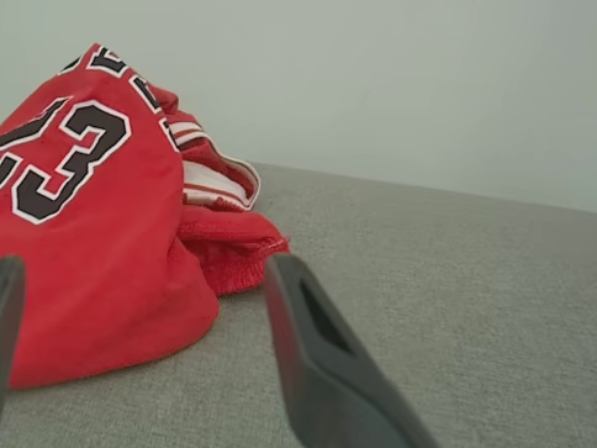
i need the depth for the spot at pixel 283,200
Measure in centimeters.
43.0

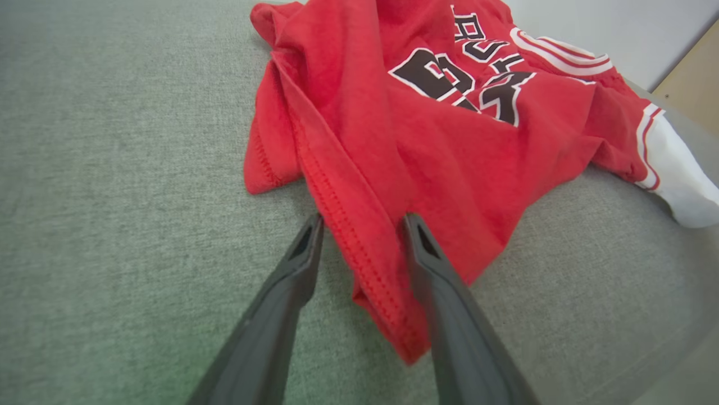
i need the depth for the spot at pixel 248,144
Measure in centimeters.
12.5

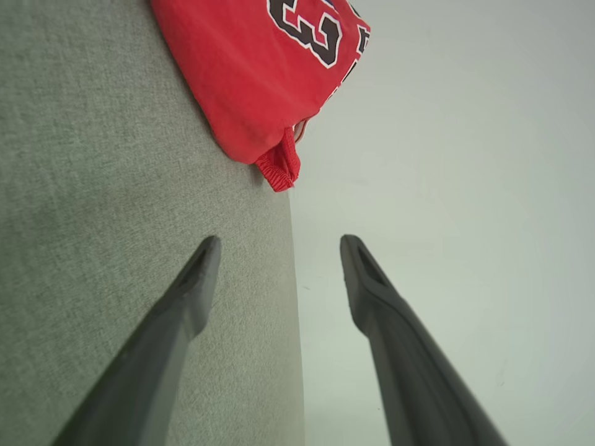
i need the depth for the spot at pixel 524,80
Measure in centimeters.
53.4

